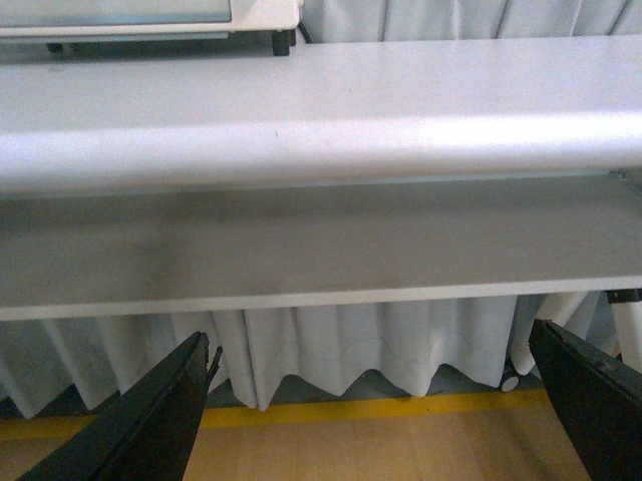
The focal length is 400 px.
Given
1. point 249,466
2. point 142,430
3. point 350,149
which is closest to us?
point 142,430

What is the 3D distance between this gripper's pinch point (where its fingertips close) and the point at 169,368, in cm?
4.3

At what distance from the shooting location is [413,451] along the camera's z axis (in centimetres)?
80.2

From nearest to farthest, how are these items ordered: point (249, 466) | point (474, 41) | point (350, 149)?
point (350, 149), point (474, 41), point (249, 466)

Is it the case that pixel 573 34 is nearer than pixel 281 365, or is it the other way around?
pixel 573 34

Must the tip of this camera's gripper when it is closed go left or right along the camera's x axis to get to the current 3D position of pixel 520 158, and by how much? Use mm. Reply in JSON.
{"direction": "right", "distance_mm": 100}

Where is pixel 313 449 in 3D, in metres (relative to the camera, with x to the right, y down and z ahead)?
(-0.017, 0.416, 0.808)

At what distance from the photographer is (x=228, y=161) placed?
0.686 ft

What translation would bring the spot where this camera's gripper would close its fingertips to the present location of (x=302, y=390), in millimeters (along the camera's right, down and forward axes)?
(-50, 298, 780)

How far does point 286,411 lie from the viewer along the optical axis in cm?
85.6

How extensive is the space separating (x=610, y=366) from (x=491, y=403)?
0.895 metres

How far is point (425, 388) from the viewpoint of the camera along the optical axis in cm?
84.3

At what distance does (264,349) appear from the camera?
0.784 meters

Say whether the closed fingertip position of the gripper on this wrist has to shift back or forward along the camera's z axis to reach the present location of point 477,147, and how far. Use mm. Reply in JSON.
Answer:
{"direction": "forward", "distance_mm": 111}

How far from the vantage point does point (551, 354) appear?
0.091m

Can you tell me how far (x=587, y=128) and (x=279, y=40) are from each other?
30.3cm

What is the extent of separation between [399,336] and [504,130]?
64.5cm

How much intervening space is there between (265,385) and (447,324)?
0.395 meters

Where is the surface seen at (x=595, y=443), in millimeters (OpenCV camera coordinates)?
(54, 39, 79)

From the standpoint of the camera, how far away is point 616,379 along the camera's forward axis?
74 millimetres

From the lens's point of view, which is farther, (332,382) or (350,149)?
(332,382)

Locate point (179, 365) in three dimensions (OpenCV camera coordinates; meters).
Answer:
(-0.030, 0.025, 0.083)

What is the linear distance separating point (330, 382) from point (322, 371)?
0.034 m

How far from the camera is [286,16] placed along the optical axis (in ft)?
1.229

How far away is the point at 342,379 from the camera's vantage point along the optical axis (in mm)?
865

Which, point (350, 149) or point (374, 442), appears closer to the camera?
point (350, 149)

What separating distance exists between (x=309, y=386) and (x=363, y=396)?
0.396ft
